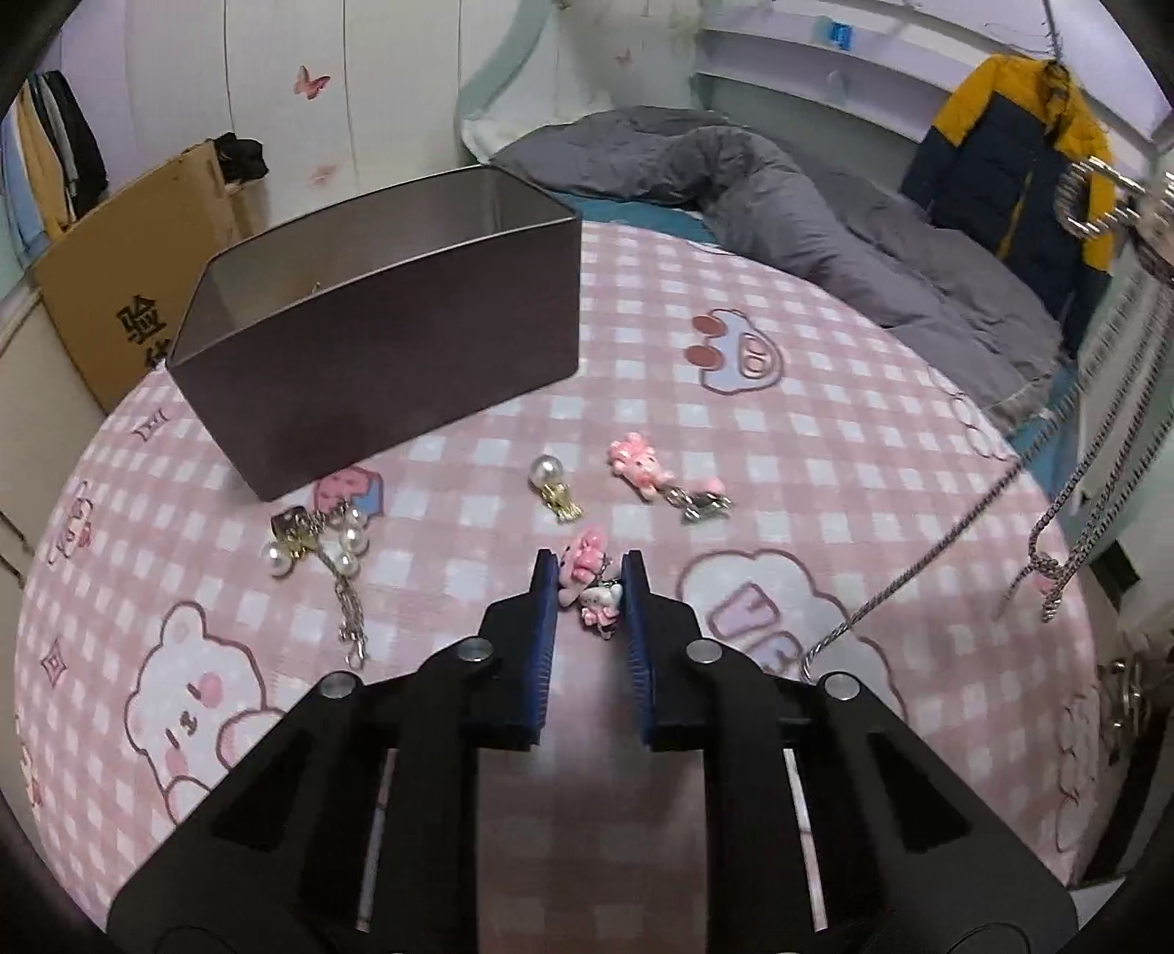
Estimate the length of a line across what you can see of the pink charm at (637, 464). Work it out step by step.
Actual size ≈ 2.2 cm
Edges: (615, 442), (660, 487)
Apparent size = √((660 - 615)² + (487 - 442)²) = 64 px
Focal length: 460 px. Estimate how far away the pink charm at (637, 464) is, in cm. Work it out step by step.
Depth = focal length × actual size / apparent size = 460 × 2.2 / 64 = 15.8 cm
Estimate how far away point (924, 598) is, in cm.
12.1
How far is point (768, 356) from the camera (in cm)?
19.9
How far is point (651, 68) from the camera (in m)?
1.412
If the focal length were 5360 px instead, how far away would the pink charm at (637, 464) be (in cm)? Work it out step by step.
Depth = focal length × actual size / apparent size = 5360 × 2.2 / 64 = 184.3 cm
